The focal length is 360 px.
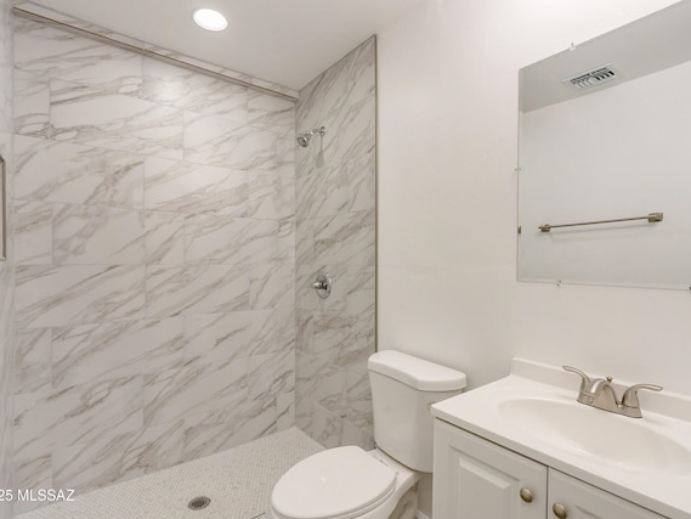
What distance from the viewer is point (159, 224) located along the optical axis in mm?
2074

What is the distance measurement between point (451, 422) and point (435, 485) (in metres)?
0.21

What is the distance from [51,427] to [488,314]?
2.14 m

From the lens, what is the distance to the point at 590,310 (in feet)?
3.65

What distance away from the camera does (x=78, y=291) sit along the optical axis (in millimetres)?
1860

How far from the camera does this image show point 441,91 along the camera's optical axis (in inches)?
61.8

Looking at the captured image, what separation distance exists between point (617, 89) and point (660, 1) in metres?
0.23

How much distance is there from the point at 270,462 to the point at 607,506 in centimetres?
190

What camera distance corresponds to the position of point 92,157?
1.90 meters

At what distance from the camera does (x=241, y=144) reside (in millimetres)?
2340

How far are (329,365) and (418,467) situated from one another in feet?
3.04

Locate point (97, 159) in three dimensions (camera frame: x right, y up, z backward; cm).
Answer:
(-129, 52, -191)

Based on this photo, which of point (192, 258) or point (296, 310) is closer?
point (192, 258)

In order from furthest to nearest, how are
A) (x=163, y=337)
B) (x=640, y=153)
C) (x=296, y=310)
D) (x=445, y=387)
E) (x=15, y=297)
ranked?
1. (x=296, y=310)
2. (x=163, y=337)
3. (x=15, y=297)
4. (x=445, y=387)
5. (x=640, y=153)

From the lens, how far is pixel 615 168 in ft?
3.58

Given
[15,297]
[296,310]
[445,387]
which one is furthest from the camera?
[296,310]

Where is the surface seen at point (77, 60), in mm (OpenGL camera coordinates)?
(-1364, 1014, -1860)

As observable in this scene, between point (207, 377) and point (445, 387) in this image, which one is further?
point (207, 377)

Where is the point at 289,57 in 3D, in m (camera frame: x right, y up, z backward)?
(-0.33, 1.21, -2.14)

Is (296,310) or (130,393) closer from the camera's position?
(130,393)

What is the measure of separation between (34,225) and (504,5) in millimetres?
2280

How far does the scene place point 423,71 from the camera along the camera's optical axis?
1.65m

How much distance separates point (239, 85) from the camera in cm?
234
